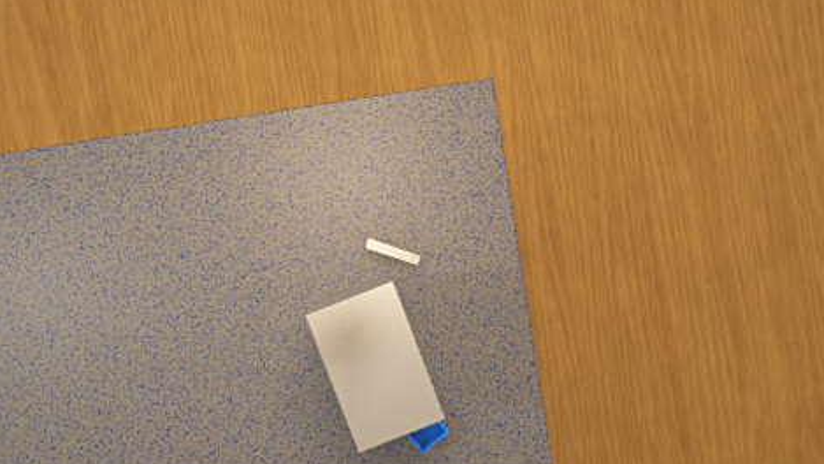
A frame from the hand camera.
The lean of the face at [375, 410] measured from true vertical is 90 deg.
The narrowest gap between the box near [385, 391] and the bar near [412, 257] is 0.025 meters.
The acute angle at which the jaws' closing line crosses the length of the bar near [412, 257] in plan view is 17 deg.
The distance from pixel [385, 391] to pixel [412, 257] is 0.239 meters.
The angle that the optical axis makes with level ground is 83 deg.
